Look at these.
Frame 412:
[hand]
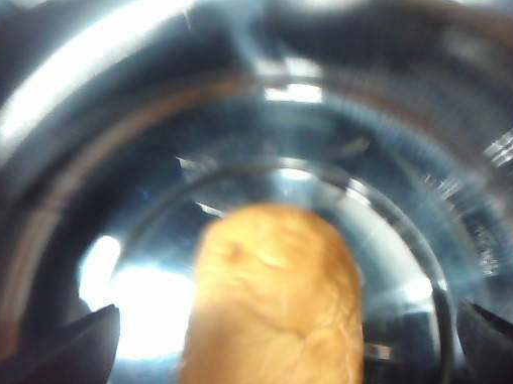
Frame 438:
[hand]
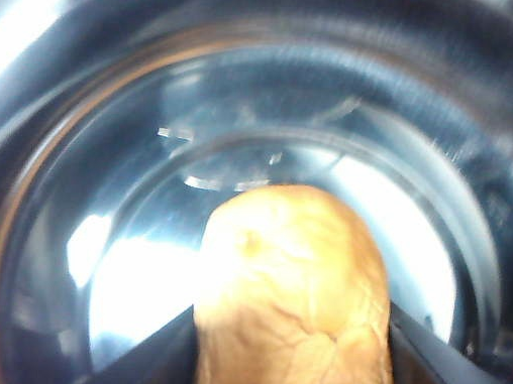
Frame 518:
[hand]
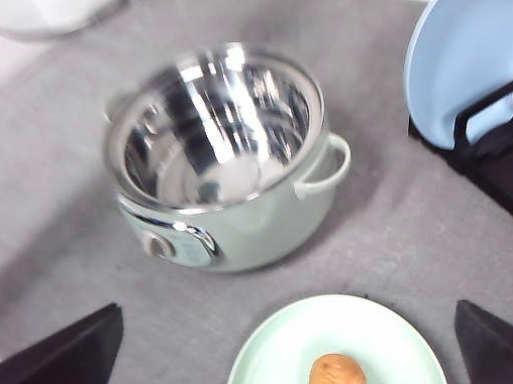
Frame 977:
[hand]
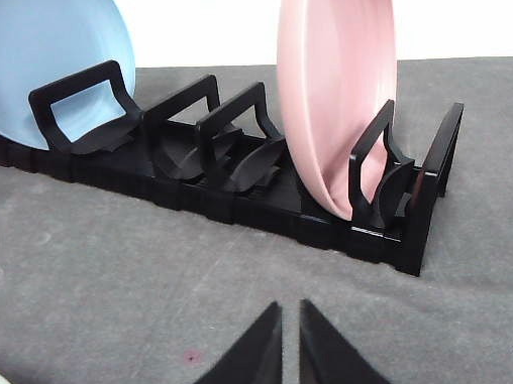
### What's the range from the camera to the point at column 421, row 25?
0.677 m.

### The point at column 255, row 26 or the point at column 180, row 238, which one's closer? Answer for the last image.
The point at column 180, row 238.

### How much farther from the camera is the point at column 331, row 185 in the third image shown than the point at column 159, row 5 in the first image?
0.304 m.

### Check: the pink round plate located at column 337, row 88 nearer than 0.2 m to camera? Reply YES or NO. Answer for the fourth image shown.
NO.

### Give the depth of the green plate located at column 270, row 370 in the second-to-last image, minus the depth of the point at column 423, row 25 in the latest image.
-0.235 m.

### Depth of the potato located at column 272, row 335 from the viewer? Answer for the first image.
0.105 m.

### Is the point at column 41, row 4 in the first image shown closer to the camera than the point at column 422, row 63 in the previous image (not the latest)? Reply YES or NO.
YES.

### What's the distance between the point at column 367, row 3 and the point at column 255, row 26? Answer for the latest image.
0.355 m.

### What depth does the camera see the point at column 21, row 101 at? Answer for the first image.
0.130 m.

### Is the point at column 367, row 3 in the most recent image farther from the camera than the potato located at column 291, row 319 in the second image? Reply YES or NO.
YES.

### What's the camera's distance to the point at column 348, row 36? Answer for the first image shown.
0.128 m.

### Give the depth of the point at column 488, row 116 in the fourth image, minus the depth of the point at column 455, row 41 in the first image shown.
0.396 m.

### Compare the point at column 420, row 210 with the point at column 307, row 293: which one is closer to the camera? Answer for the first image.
The point at column 307, row 293.

